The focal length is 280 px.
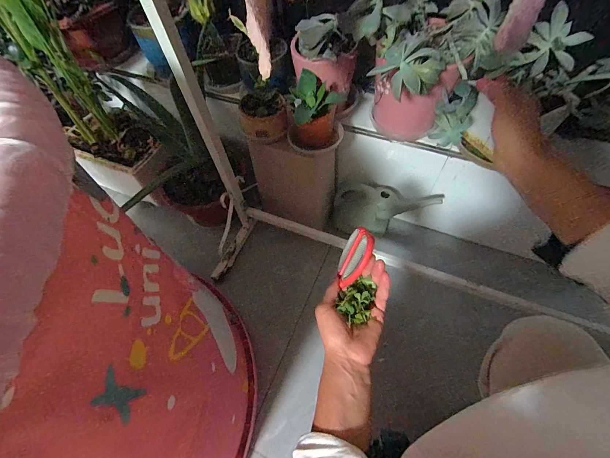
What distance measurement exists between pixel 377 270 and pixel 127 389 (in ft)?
1.04

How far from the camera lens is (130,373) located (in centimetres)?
30.3

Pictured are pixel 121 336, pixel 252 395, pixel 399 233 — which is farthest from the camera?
pixel 399 233

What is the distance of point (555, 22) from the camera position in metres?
0.45

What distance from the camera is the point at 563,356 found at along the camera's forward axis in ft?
1.37

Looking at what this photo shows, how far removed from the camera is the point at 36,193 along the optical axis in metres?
0.19

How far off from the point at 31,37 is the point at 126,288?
0.65 meters

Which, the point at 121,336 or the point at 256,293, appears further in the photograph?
the point at 256,293

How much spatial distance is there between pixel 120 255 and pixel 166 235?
78.7 cm

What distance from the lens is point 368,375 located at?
0.34 metres

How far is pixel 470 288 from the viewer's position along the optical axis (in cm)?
66.7

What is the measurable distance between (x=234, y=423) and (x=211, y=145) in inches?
22.33

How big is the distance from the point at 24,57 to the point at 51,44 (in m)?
0.09

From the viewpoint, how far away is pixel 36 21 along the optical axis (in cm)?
56.3

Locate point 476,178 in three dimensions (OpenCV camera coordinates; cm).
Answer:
(39.9, -11.8, 66.0)

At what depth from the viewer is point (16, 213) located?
6.72 inches

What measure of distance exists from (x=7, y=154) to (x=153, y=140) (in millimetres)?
675

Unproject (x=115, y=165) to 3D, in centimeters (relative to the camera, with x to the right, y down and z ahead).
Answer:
(-51.8, -17.5, 77.5)

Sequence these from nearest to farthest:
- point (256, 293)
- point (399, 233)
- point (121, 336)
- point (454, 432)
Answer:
point (454, 432)
point (121, 336)
point (256, 293)
point (399, 233)

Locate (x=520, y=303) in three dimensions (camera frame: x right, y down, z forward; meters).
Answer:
(0.474, 0.163, 0.622)

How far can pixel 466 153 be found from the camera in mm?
629

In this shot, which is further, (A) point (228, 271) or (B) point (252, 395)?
(A) point (228, 271)

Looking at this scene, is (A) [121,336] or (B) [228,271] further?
(B) [228,271]
